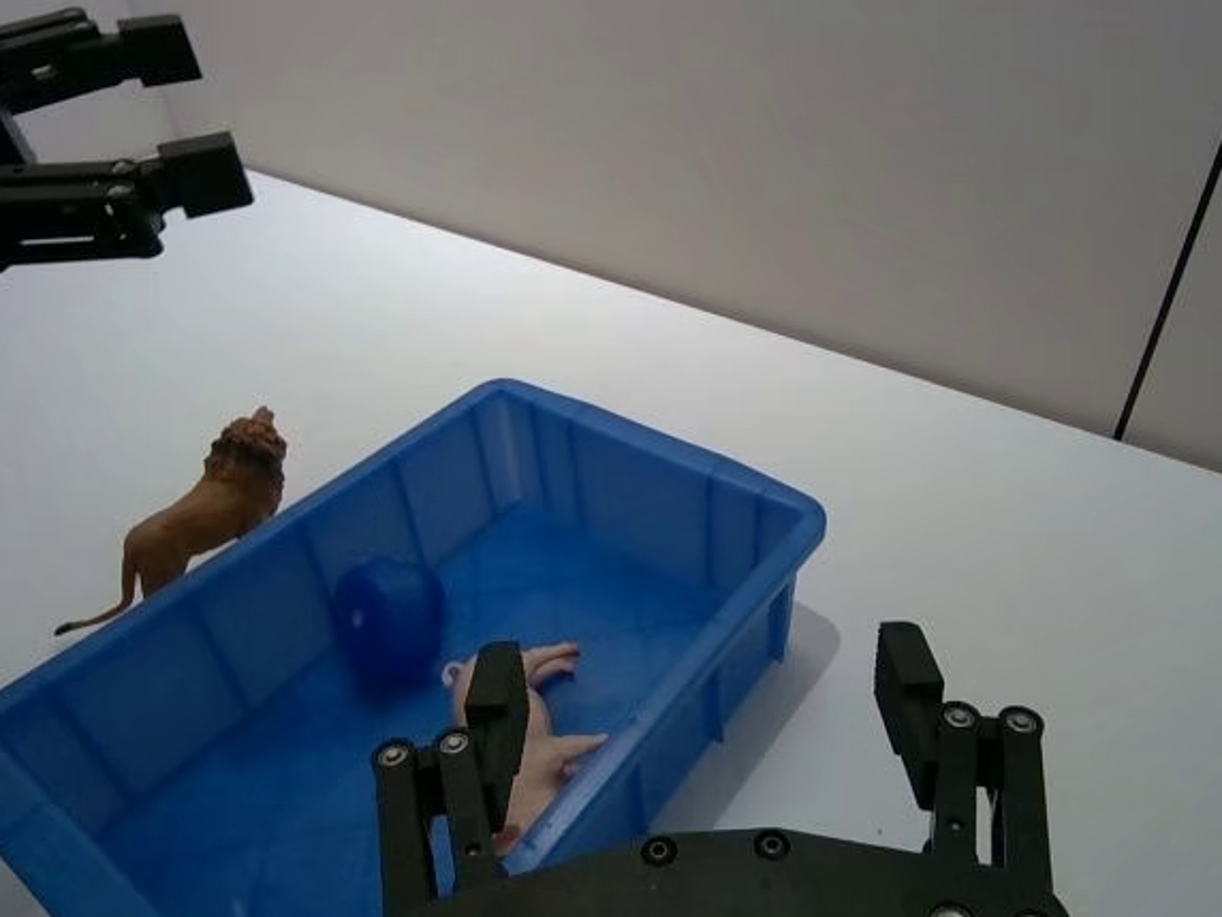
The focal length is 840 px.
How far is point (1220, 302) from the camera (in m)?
0.410
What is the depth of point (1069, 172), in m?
0.422
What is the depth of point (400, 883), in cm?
12.5
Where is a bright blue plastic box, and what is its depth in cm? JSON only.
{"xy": [189, 791], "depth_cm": 30.7}
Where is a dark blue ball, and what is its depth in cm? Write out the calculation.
Position in the image: (387, 599)
Edges: (387, 558), (387, 687)
Span in pixels = 687 − 558 = 129 px
True span ≈ 5.1 cm
Depth = focal length × true span / span in pixels = 840 × 5.1 / 129 = 33.2 cm
